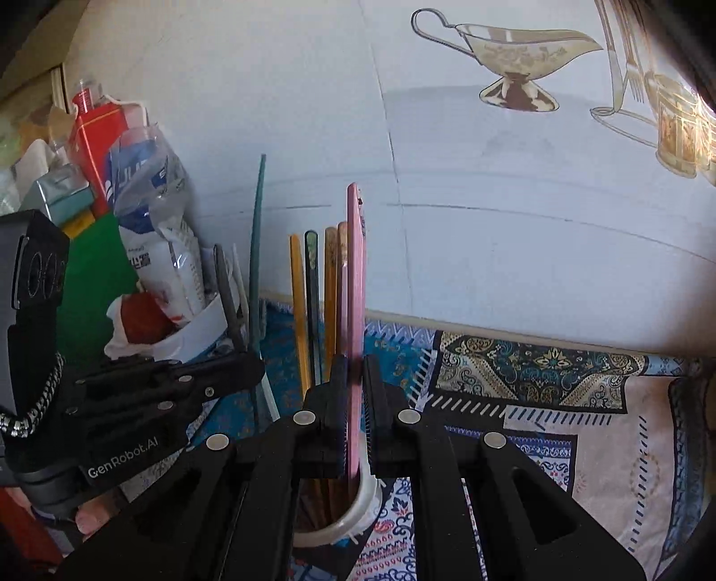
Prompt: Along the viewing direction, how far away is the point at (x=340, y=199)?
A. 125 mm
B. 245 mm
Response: B

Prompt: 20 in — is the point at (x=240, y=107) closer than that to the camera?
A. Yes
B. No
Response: A

